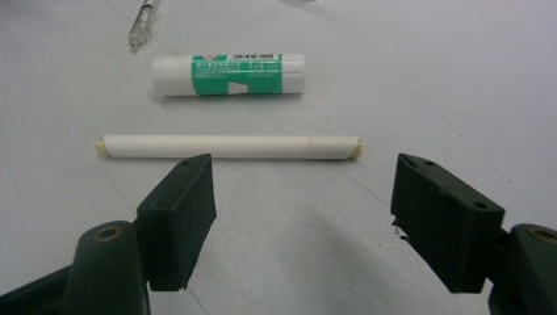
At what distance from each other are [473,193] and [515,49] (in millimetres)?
221

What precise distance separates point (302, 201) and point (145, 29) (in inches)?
8.57

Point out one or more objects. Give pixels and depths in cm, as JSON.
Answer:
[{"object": "green-and-white glue stick", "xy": [229, 74], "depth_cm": 18.0}, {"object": "white marker", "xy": [229, 146], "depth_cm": 15.9}]

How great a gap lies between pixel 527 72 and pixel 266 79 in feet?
0.614

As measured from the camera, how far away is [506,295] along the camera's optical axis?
2.44 inches

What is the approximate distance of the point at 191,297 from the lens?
0.121m

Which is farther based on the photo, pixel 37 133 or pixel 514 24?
pixel 514 24

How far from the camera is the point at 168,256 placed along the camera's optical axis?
69 mm

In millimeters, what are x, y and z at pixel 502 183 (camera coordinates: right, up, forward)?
(119, -14, 150)

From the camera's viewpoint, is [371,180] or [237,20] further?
[237,20]

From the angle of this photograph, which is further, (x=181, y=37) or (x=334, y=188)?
(x=181, y=37)

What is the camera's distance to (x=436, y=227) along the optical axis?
7.7 centimetres

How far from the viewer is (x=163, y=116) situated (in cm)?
18.8

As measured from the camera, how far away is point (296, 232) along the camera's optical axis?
13.7 cm

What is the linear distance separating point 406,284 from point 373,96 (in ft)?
0.391

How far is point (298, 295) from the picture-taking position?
0.121m

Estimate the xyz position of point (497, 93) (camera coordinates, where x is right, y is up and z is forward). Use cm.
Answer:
(14.8, 4.2, 19.1)

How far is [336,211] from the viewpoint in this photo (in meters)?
0.143
